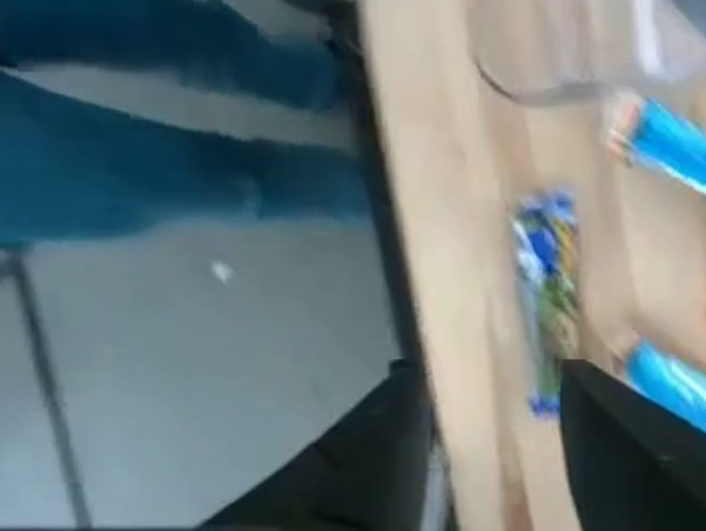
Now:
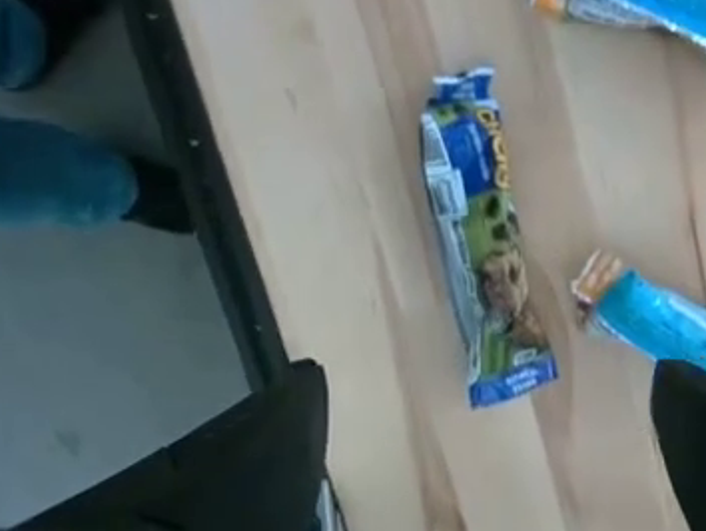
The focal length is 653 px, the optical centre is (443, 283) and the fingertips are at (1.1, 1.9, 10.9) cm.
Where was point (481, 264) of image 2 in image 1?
[543, 321]
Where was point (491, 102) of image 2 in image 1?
[566, 218]
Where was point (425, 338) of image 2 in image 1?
[511, 362]
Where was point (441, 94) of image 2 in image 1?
[530, 210]
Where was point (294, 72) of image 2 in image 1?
[447, 175]
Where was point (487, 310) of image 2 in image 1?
[545, 352]
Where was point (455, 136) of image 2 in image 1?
[538, 237]
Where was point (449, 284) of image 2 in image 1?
[527, 330]
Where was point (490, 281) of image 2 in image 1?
[547, 334]
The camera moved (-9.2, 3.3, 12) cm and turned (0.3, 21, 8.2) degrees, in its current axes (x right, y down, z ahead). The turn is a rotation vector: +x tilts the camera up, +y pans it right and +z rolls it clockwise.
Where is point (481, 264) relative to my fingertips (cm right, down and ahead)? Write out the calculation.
Same point in image 1: (543, 321)
Lens distortion: small
Without the rotation = (543, 321) rotated by (-0.3, -21, -8.2) degrees = (306, 327)
Shift in x = 306 − 481 = -175 px
Pixels from centre = 306 − 443 = -137 px
Depth = (focal length × move right − pixels from centre × move ahead) / shift = (653 × (-9.2) − (-137) × 12) / (-175) = (-6007.6 − (-1644)) / (-175) = -4363.6 / (-175) = 24.9 cm
Right of the camera = (x − centre x) × depth / focal length = (481 − 443) × 24.9 / 653 = 1.4 cm
Down from the camera = (y − centre y) × depth / focal length = (264 − 283) × 24.9 / 653 = -0.7 cm
Offset = (right, down, depth) − fingertips = (1.4, -0.7, 24.9) − (1.1, 1.9, 10.9) = (0.3, -2.6, 14.0) cm
Would closing now pinch that exact spot? no
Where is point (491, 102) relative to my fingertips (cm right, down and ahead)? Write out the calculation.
Same point in image 1: (566, 218)
Lens distortion: small
Without the rotation = (566, 218) rotated by (-0.3, -21, -8.2) degrees = (314, 222)
Shift in x = 314 − 491 = -177 px
Pixels from centre = 314 − 443 = -129 px
Depth = (focal length × move right − pixels from centre × move ahead) / shift = (653 × (-9.2) − (-129) × 12) / (-177) = (-6007.6 − (-1548)) / (-177) = -4459.6 / (-177) = 25.2 cm
Right of the camera = (x − centre x) × depth / focal length = (491 − 443) × 25.2 / 653 = 1.9 cm
Down from the camera = (y − centre y) × depth / focal length = (102 − 283) × 25.2 / 653 = -7.0 cm
Offset = (right, down, depth) − fingertips = (1.9, -7.0, 25.2) − (1.1, 1.9, 10.9) = (0.8, -8.9, 14.3) cm
Would closing now pinch that exact spot? no
